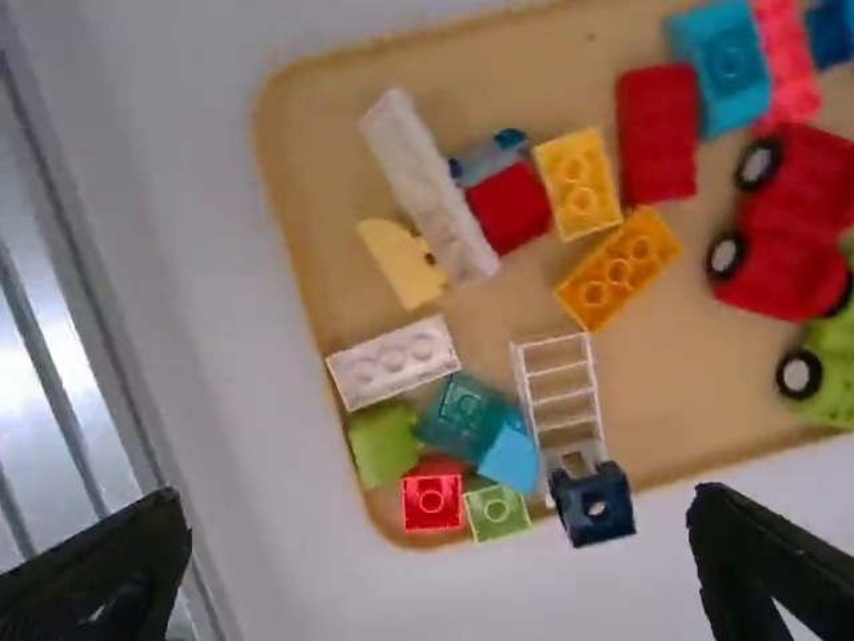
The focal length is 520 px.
Aligning the claw with the yellow brick located at <577, 184> in the gripper frame takes 6.7 cm right and 2.2 cm up.
Distance from the fingertips to the orange brick located at <621, 267>: 20.6 cm.
The forward offset of the yellow brick located at <577, 184> from the gripper's fingertips along the tool axis is 18.8 cm.
